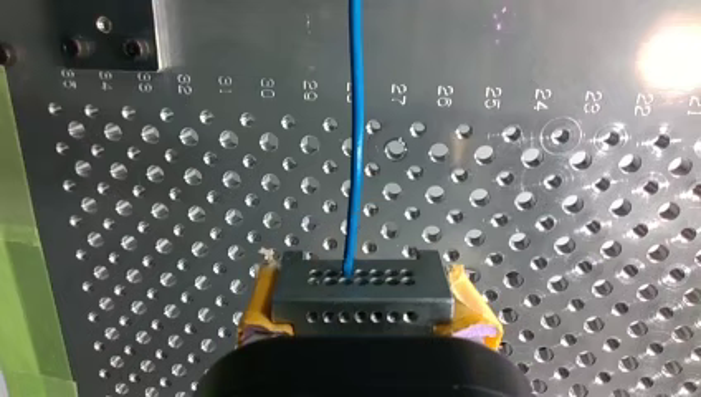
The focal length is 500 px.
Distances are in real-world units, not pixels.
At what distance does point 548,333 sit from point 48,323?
0.283 m

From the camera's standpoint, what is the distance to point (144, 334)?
0.291 meters

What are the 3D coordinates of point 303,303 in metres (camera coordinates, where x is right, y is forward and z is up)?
(-0.011, 0.109, -0.020)

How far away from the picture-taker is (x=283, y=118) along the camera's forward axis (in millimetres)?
230

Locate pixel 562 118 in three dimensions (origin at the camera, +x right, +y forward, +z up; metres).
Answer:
(0.089, 0.211, 0.040)

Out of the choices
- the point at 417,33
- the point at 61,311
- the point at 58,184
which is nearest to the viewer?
the point at 417,33

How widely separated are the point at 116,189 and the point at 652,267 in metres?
0.262

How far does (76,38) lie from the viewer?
0.743ft

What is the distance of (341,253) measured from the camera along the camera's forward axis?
0.821 ft

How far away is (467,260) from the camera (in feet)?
0.789

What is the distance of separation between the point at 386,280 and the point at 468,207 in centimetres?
12.6

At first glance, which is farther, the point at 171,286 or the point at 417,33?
the point at 171,286

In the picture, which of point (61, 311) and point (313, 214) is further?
point (61, 311)

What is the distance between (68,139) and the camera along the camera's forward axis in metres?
0.252

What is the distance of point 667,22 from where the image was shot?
192 millimetres

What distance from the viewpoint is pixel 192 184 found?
0.250 metres

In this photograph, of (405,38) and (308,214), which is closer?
(405,38)

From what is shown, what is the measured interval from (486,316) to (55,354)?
0.295 m

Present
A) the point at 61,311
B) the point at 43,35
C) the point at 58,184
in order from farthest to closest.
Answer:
the point at 61,311
the point at 58,184
the point at 43,35

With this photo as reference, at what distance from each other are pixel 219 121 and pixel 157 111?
0.100ft

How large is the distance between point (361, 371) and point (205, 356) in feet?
0.773

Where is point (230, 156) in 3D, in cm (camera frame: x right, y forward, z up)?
(-5.9, 24.1, 2.7)

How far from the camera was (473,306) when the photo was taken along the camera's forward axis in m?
0.115
